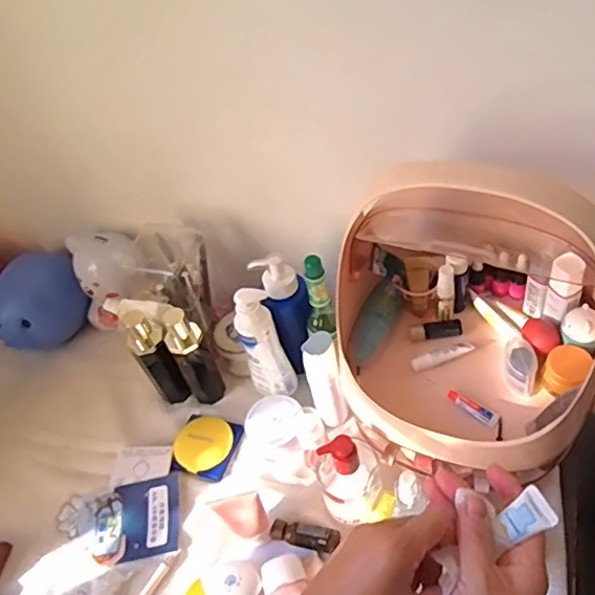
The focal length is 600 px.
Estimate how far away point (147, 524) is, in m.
0.75
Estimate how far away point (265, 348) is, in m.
0.76
